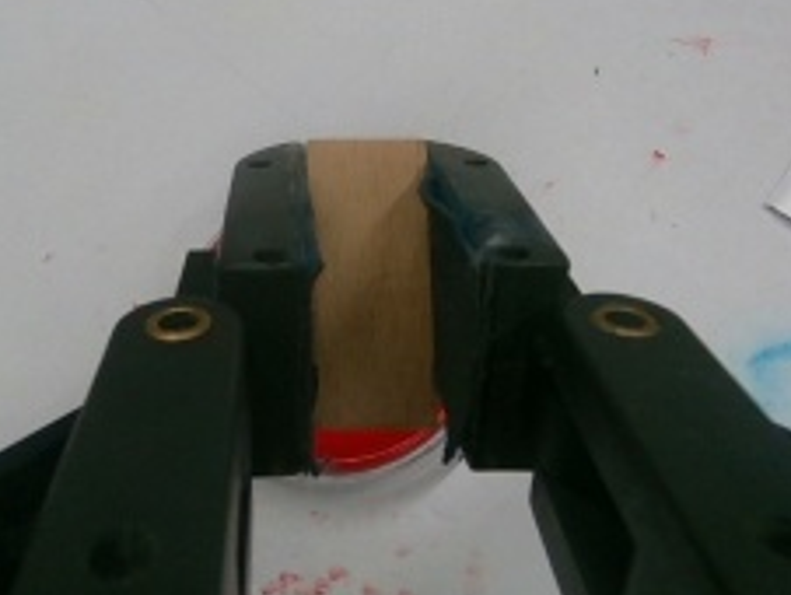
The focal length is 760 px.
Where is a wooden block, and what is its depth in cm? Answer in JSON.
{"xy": [369, 295], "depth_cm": 10.1}
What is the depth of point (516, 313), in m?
0.08
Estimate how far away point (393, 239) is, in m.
0.10
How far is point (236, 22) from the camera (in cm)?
25.0
